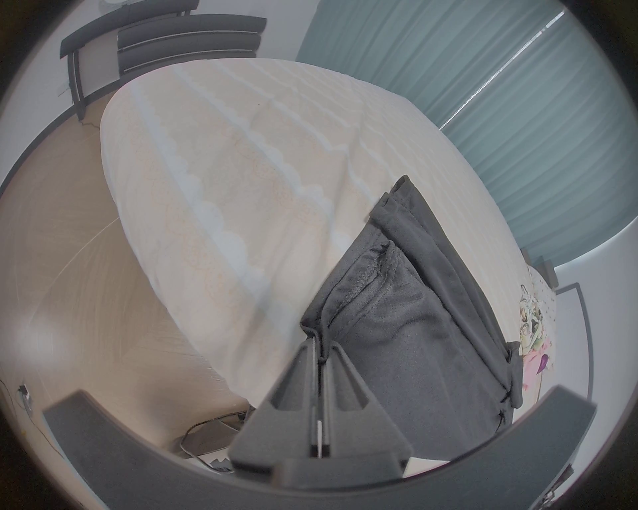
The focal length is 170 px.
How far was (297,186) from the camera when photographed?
0.456 ft

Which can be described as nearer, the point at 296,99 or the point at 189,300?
the point at 189,300

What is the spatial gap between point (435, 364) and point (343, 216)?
0.158 metres

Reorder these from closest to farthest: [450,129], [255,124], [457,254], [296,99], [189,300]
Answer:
[189,300]
[255,124]
[457,254]
[296,99]
[450,129]

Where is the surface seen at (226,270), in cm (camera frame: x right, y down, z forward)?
(-5.5, 0.9, 9.6)

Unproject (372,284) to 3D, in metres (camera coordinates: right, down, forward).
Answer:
(0.040, 0.021, 0.123)

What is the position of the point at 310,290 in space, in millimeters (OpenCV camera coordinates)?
(-5, 23, 111)

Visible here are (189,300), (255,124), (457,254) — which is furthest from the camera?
(457,254)

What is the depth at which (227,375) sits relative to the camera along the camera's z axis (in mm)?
90

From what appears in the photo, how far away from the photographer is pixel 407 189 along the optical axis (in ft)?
0.614

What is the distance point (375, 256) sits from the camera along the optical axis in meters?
0.133

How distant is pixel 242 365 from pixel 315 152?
0.650 feet

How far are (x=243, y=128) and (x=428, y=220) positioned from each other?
22.7 centimetres

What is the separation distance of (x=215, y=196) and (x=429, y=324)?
201mm

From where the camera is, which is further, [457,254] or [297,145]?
[457,254]

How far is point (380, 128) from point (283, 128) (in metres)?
0.226

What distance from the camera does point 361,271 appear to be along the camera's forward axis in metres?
0.123

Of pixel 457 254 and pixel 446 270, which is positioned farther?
pixel 457 254

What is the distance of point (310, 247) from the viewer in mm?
123

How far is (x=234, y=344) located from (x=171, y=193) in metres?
0.111

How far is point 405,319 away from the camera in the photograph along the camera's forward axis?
12.1 cm

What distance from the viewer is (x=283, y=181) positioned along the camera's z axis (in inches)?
5.31

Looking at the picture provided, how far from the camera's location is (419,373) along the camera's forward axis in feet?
0.363
